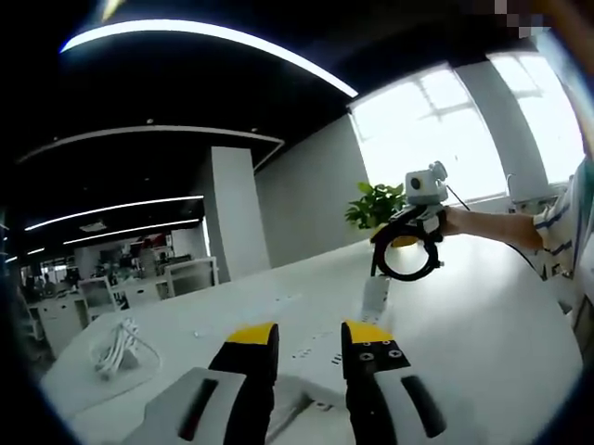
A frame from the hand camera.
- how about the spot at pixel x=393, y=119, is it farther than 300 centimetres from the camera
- No.
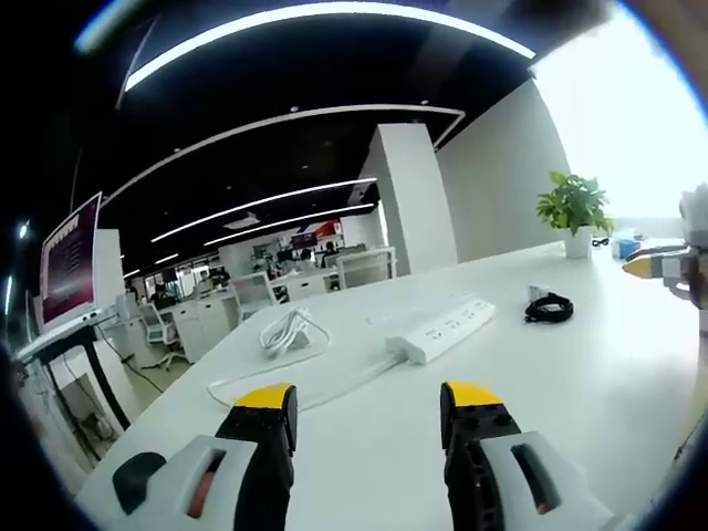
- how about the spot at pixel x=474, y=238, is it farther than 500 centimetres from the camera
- No.
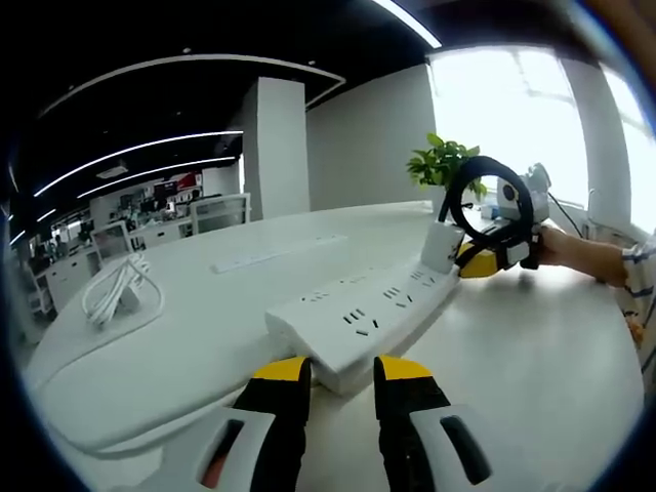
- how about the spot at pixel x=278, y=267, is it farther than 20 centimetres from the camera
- Yes.
